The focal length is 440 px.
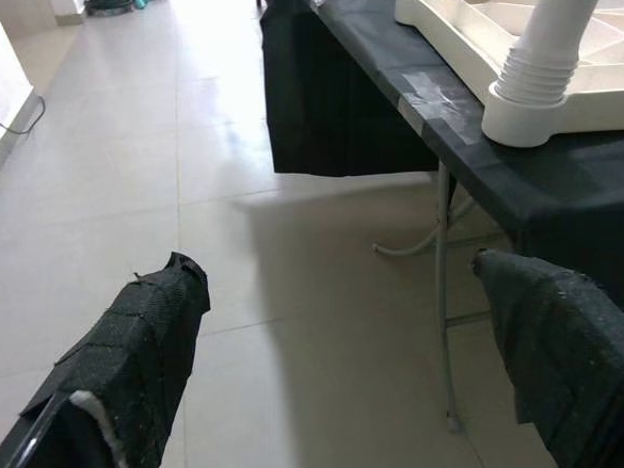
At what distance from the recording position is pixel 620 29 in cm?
48.1

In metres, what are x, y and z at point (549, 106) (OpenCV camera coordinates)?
(0.178, -0.096, 0.323)

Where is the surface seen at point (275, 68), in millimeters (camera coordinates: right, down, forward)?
(-83, -386, 1016)

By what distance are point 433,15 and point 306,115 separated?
582 mm

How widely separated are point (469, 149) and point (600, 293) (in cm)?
30.4

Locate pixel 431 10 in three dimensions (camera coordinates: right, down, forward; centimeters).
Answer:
(14.5, -27.1, 52.4)

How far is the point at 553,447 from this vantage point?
2.93 inches

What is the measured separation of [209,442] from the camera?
868 millimetres

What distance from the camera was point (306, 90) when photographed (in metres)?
1.02

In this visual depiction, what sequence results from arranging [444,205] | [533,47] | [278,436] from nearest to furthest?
[533,47] < [444,205] < [278,436]

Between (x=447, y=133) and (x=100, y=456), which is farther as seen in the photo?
(x=447, y=133)

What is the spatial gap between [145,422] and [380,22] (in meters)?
0.64

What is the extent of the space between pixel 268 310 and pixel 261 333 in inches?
2.63

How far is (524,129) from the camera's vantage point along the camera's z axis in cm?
33.2

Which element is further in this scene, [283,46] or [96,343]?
[283,46]

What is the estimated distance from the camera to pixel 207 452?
85.7cm

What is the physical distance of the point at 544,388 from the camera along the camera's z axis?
0.08 meters

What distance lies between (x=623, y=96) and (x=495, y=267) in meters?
0.33

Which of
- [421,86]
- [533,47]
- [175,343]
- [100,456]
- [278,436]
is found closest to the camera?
[100,456]

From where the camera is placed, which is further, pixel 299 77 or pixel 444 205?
pixel 299 77

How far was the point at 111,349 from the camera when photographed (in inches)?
2.61

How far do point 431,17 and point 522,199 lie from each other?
0.33 meters

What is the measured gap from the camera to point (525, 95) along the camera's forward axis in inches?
12.56
